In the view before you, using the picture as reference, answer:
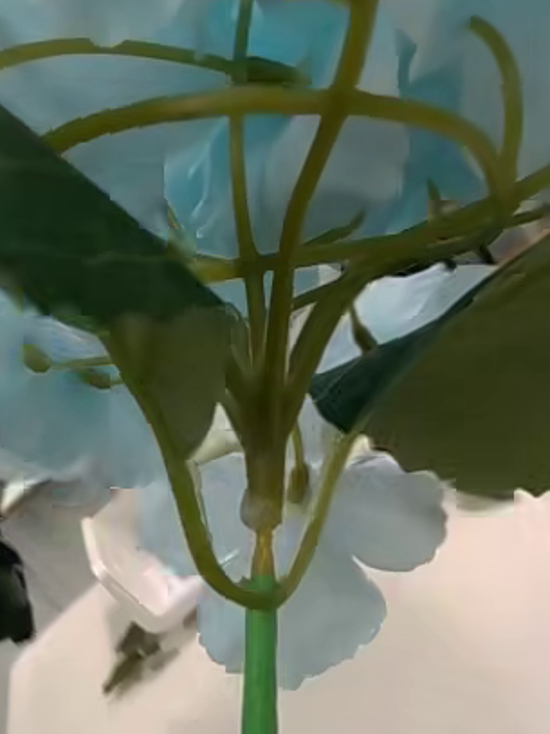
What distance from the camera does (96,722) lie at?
72.9cm

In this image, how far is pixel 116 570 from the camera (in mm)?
810

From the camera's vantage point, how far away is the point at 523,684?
428mm

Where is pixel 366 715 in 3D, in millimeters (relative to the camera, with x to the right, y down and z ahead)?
(66, 248, 487)

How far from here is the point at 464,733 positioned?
42.2cm

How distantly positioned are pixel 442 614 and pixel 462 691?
0.082 m

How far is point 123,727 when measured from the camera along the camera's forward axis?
682 millimetres

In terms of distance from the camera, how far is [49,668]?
943mm

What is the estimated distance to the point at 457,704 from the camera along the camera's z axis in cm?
44.6

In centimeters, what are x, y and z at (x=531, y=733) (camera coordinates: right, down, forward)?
(14.8, 21.1, 39.4)

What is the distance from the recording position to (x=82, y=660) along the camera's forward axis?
2.943 ft

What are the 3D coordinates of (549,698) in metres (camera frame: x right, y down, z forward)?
(0.162, 0.196, 0.407)

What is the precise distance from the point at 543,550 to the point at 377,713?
17.0 centimetres

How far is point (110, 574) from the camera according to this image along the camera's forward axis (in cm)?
76.7
